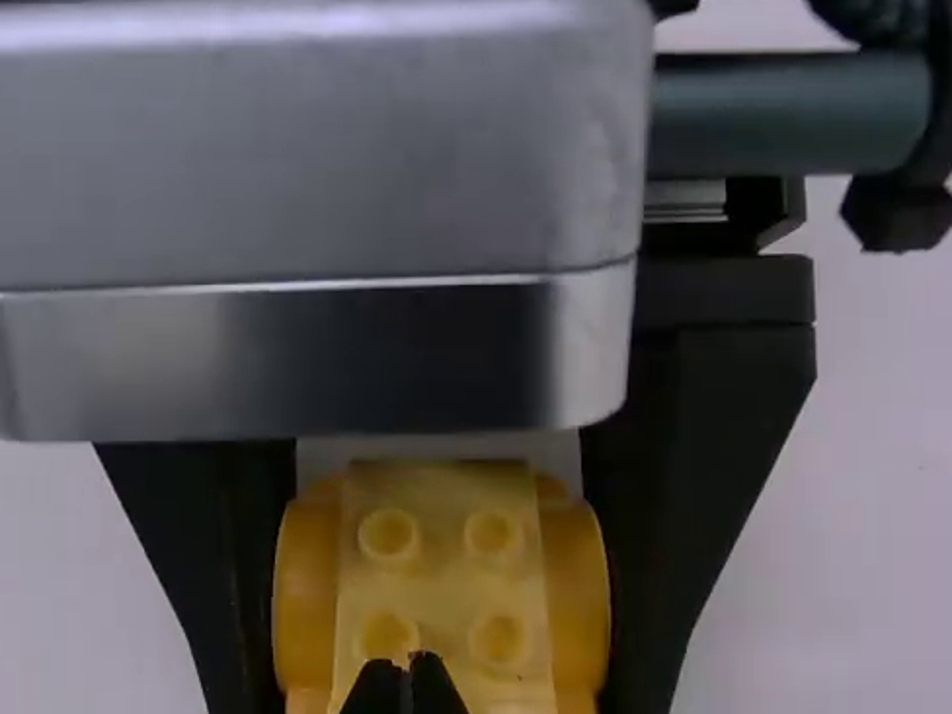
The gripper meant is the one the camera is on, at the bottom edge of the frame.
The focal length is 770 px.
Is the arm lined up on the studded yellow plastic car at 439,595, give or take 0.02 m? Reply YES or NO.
YES
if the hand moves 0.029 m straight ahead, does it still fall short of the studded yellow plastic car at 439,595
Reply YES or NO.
NO
